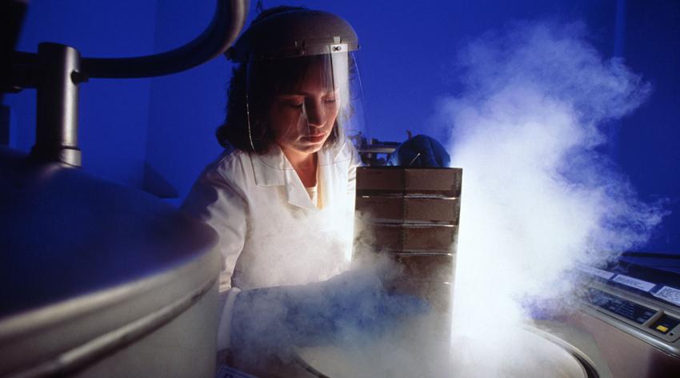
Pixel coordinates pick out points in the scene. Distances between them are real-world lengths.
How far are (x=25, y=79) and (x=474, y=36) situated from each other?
2.29m

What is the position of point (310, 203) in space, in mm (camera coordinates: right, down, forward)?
(-102, 52, 1282)

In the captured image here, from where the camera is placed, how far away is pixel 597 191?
1.76 meters

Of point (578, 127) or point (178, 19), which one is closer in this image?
point (578, 127)

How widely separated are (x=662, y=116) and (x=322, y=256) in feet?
6.77

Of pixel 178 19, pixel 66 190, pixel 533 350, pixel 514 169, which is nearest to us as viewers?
pixel 66 190

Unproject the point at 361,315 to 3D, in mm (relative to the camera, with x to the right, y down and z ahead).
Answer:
(45, 270, 790)

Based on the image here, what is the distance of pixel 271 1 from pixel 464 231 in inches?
83.7

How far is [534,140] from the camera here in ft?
4.53

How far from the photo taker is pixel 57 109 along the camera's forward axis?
472 mm

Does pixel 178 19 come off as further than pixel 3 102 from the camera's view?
Yes

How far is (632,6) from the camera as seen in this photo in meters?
2.08

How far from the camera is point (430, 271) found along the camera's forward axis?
79 cm

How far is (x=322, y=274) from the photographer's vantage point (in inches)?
53.9

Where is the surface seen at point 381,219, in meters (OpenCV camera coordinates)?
(0.09, 0.07, 0.78)

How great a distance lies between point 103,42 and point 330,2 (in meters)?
1.34

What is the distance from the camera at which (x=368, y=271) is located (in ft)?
2.70

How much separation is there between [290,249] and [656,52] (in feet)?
7.34

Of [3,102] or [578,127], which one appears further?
[578,127]

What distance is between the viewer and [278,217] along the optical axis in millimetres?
1311

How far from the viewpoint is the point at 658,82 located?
6.59 ft

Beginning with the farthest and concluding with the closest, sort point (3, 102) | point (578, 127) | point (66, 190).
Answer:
point (578, 127)
point (3, 102)
point (66, 190)

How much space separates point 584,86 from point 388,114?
3.31ft
